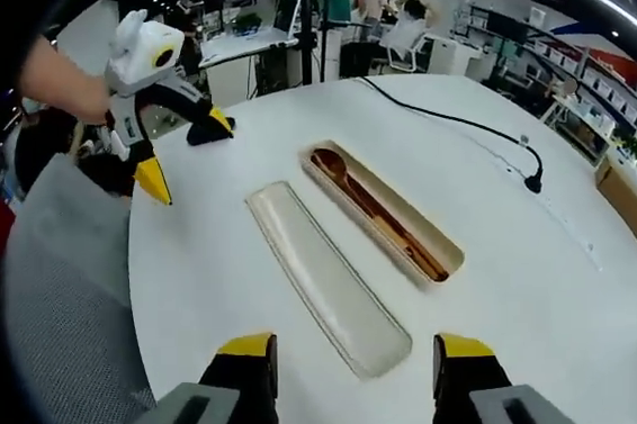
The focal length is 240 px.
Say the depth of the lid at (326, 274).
approx. 0.218 m
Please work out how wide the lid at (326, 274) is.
approx. 0.058 m
